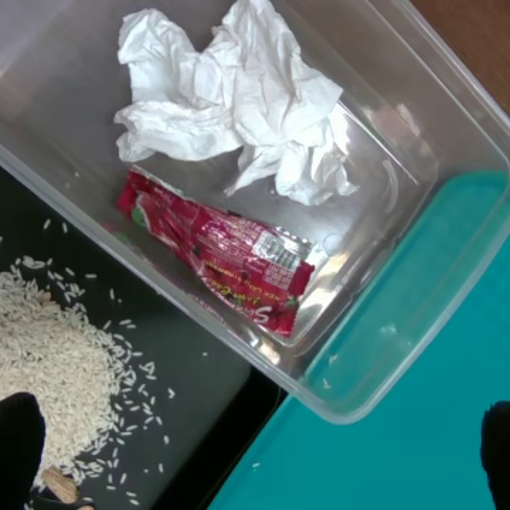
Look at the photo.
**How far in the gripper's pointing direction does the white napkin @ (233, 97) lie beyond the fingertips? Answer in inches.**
Still 8 in.

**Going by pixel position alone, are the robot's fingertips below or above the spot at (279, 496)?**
The robot's fingertips appear above the spot at (279, 496) in the frame.

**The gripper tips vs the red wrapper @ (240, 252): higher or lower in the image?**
The gripper tips are lower in the image.

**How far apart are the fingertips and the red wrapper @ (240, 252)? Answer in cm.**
It's 21 cm.

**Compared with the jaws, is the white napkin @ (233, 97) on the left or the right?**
Left!

